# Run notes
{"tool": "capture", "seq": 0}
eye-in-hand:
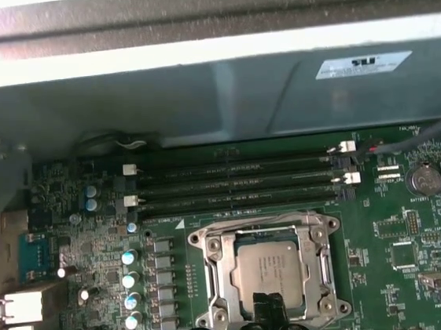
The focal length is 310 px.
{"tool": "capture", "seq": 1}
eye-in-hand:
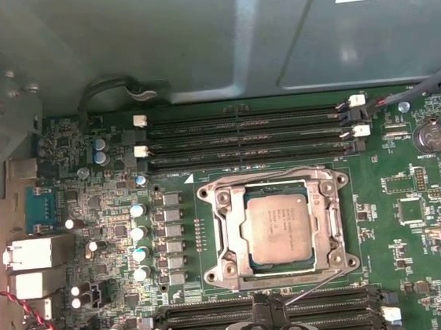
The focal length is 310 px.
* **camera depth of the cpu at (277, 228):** 20.2 centimeters.
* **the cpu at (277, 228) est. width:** 4.4 centimeters.
